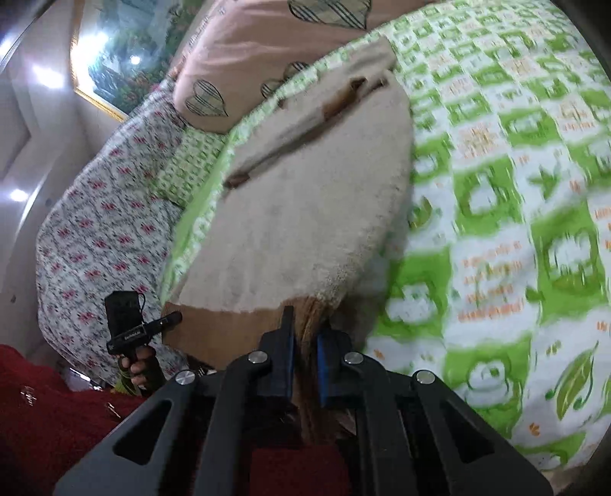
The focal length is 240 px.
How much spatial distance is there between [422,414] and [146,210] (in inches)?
36.83

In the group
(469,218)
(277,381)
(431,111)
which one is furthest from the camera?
(431,111)

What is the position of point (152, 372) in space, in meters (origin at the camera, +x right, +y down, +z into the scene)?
(-0.261, 0.205, 0.310)

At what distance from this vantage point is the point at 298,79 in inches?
19.80

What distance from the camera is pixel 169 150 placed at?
0.801 metres

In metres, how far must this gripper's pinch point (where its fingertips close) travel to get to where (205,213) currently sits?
0.591

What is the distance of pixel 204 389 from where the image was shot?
0.070 metres

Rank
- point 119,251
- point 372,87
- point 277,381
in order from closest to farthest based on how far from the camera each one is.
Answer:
1. point 277,381
2. point 372,87
3. point 119,251

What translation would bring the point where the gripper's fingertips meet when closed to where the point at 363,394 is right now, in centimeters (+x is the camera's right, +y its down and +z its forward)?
(1.9, 1.0, -6.3)

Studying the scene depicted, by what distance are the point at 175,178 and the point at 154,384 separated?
759mm

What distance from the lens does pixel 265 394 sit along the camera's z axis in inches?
2.71

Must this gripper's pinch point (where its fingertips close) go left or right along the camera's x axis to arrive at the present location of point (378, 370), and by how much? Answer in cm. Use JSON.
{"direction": "right", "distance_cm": 2.7}

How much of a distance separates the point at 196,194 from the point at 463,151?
881mm

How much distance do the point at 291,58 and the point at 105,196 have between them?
2.442 feet

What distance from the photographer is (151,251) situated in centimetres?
69.8

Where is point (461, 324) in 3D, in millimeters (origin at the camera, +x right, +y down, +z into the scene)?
(82, 36, 98)

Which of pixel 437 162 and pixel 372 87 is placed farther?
pixel 372 87

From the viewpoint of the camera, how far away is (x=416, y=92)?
189 millimetres

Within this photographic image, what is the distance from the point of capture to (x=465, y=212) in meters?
0.114

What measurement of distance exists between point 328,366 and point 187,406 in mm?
54

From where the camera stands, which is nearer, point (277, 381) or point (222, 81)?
point (277, 381)

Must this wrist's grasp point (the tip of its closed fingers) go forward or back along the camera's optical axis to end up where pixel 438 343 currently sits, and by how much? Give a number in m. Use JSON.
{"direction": "back", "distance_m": 0.025}

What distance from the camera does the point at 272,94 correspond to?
2.009ft

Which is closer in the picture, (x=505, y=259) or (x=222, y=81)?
(x=505, y=259)

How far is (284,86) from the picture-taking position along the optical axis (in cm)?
56.0

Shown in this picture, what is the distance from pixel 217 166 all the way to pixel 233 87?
29.8 centimetres

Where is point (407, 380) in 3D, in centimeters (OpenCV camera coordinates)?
(4.0, 4.8, 7.4)
